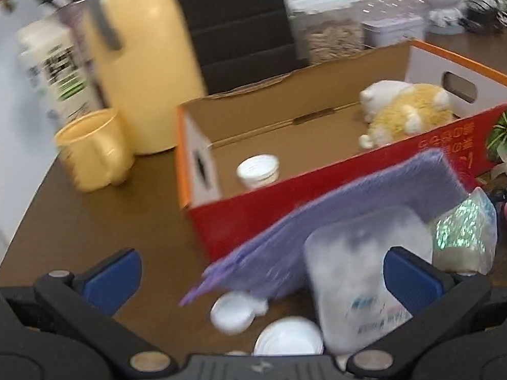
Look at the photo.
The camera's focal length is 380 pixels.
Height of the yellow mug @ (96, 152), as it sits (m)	0.076
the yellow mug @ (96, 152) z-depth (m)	0.448
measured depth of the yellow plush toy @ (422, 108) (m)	0.351
